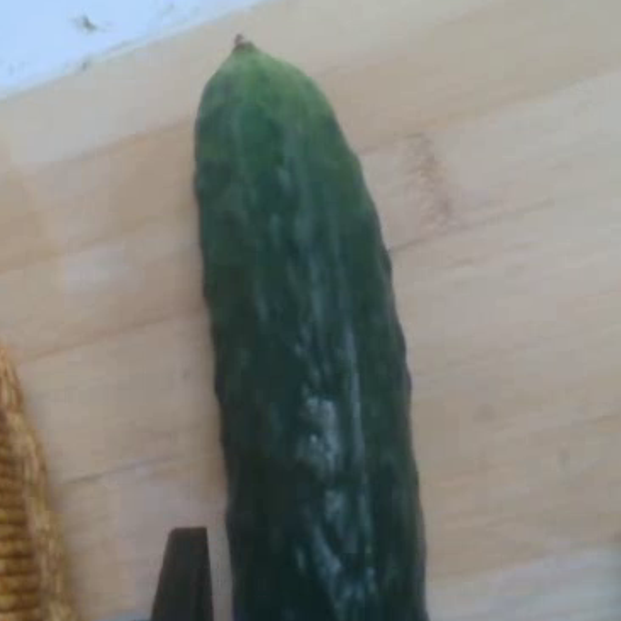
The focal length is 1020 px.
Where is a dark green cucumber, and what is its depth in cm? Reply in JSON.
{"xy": [309, 352], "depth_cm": 19.4}
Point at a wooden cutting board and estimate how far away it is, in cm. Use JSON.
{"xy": [570, 133], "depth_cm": 21.8}
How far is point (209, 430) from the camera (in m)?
0.231
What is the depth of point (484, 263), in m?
0.219
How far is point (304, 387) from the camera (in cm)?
19.3
